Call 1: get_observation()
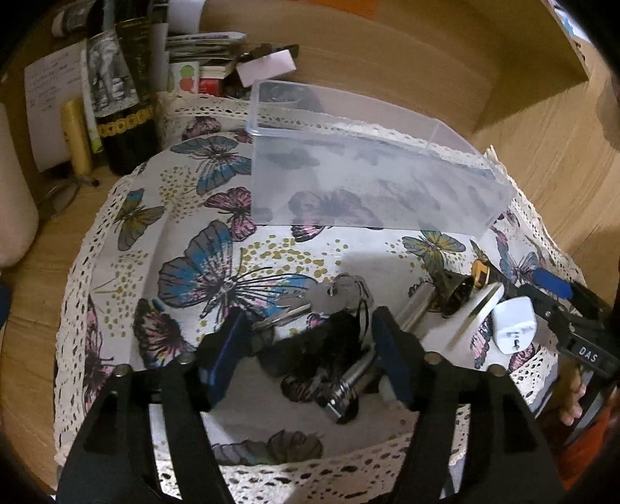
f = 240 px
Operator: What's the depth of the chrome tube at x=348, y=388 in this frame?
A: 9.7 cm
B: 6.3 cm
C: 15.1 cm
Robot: A
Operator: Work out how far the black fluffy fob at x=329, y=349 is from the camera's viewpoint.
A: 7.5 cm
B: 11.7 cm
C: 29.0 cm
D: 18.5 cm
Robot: B
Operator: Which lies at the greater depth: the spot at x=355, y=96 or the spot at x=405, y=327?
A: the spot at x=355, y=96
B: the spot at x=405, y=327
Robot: A
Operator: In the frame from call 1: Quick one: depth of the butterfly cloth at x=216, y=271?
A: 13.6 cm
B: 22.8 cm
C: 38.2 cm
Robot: A
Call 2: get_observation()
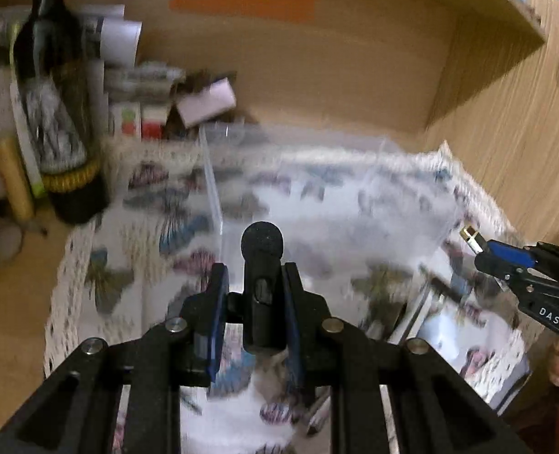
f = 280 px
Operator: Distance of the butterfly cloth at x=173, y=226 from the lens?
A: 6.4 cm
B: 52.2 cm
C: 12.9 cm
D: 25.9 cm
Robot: D
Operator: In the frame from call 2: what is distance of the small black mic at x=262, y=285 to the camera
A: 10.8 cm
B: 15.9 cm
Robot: A
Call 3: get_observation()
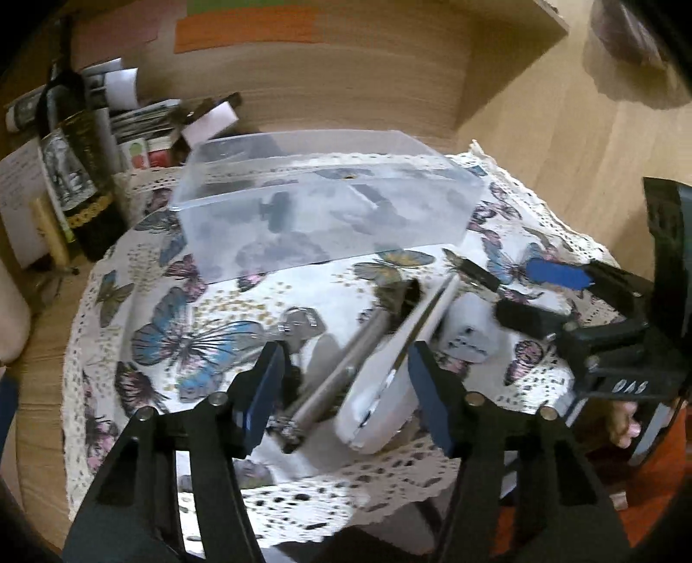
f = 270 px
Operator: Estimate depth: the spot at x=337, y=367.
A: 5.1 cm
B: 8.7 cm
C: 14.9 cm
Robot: C
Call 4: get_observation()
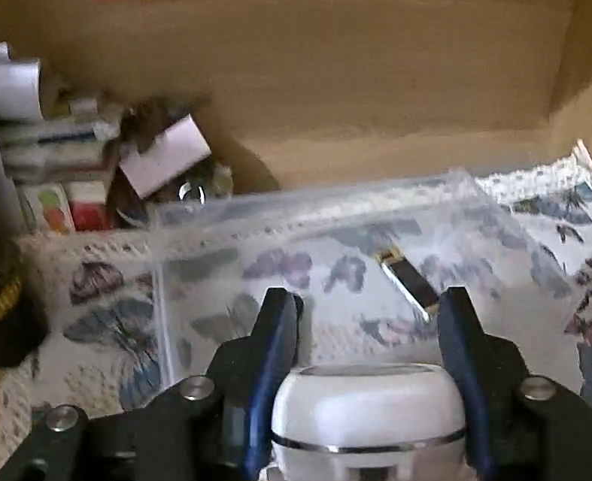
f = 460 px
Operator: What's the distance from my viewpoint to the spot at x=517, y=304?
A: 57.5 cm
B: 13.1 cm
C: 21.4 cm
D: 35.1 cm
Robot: D
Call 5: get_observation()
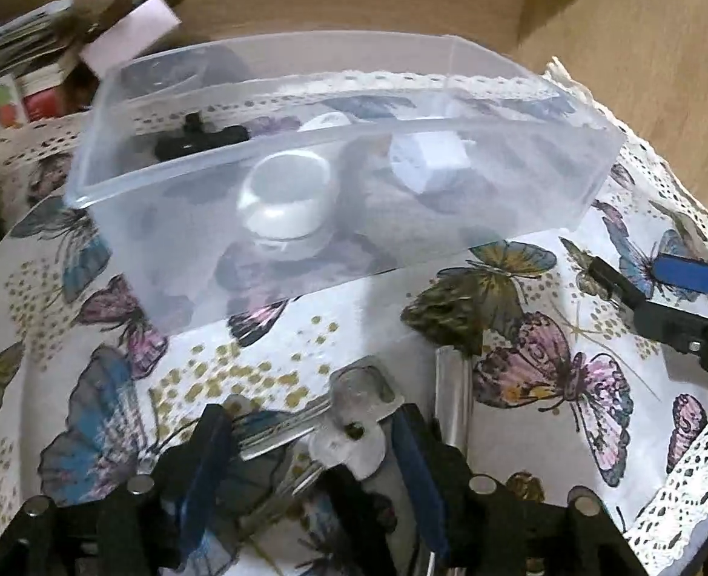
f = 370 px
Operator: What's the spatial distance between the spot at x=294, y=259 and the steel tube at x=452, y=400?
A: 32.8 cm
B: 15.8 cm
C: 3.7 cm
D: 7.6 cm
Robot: D
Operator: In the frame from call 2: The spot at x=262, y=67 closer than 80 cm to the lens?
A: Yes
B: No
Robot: A
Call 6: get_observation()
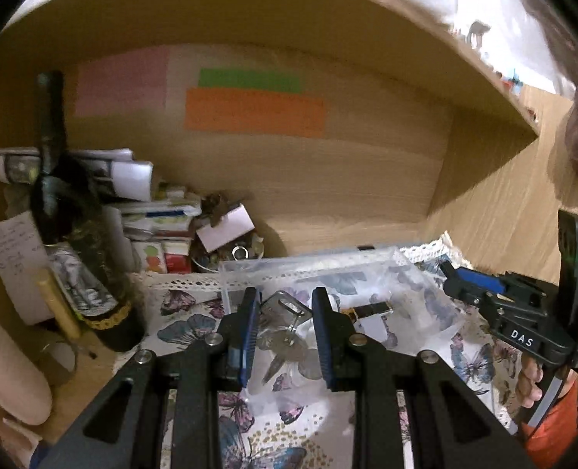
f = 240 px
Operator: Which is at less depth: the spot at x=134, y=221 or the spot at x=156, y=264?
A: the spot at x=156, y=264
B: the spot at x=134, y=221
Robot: B
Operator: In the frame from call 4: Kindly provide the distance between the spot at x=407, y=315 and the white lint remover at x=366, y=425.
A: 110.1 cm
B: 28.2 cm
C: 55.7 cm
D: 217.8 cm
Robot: B
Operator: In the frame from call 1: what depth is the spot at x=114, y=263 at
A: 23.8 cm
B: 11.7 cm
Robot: B
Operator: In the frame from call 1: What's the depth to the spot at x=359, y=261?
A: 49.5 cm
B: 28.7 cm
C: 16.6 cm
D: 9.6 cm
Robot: C
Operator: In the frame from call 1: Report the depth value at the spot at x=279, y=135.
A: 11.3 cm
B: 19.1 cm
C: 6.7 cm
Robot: A
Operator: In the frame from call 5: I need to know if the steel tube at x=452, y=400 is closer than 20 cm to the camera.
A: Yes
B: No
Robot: A
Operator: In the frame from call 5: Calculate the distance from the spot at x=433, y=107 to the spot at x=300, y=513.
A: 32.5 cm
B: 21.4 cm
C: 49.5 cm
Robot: A
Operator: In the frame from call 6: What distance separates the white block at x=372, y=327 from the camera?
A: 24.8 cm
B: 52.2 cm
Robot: A
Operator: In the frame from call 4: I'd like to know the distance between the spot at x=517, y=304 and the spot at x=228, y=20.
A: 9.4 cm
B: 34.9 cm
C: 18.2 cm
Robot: B
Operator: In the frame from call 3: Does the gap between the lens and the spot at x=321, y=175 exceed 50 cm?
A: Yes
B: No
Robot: B
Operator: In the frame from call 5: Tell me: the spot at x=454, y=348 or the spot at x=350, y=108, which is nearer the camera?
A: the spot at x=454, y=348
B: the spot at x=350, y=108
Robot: A
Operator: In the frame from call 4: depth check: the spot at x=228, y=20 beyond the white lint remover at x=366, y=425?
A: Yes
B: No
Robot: A
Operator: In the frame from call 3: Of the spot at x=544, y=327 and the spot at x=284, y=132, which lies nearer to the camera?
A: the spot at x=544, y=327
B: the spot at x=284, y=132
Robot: A
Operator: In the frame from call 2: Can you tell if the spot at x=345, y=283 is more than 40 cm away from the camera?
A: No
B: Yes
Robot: A
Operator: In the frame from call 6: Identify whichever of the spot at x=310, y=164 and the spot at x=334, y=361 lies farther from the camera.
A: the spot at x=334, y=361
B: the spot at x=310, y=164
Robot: B
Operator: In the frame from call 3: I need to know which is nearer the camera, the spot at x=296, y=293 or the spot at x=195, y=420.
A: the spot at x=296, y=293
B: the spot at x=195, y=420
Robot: B
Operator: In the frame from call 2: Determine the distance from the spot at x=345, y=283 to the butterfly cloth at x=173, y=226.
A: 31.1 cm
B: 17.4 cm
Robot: B
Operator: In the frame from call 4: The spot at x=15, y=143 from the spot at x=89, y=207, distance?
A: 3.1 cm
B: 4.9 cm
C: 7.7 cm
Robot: C
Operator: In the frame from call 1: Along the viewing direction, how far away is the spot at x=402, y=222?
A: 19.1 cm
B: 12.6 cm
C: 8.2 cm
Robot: A
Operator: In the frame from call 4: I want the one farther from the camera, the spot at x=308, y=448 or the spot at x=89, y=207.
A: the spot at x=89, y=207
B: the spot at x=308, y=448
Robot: A
